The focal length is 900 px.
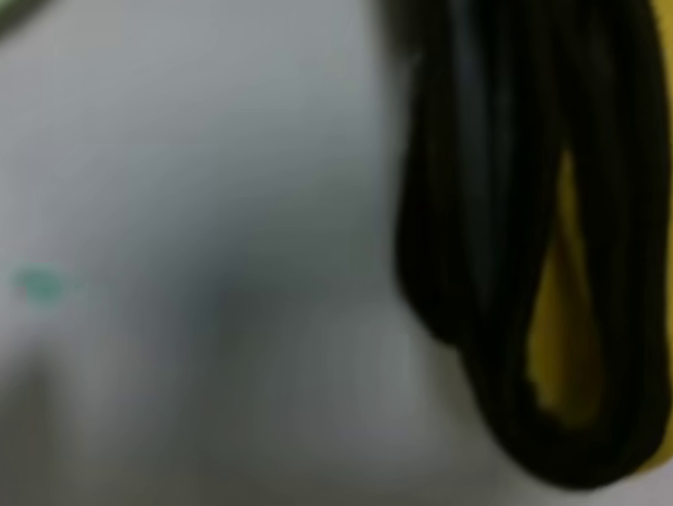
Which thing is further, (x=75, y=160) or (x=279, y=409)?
(x=279, y=409)

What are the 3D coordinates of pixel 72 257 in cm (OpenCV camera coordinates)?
(-4.9, 0.1, 16.9)

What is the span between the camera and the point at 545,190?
152 millimetres

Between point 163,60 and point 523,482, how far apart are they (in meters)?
0.148

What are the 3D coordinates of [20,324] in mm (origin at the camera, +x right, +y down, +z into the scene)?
(-58, 13, 167)

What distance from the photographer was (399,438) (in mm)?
220

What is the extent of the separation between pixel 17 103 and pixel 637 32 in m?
0.104

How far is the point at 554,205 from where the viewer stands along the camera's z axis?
6.08 inches

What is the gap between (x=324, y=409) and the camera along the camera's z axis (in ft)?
0.679

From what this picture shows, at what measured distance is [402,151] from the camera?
20.0 centimetres

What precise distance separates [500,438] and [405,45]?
0.084 metres

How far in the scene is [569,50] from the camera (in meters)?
0.146

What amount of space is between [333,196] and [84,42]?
0.201 feet

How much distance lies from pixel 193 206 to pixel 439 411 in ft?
0.280

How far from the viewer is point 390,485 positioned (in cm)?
22.2

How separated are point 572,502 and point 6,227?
0.568 feet

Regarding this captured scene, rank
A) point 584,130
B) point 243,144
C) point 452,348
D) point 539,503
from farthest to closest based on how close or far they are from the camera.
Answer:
point 539,503
point 452,348
point 243,144
point 584,130

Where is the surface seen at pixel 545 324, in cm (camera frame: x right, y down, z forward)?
(3.7, 1.3, 16.4)

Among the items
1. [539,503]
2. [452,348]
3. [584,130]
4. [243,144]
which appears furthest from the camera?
[539,503]

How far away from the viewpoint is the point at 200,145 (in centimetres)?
17.6

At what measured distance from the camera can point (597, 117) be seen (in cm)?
14.6

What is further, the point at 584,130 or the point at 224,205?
the point at 224,205
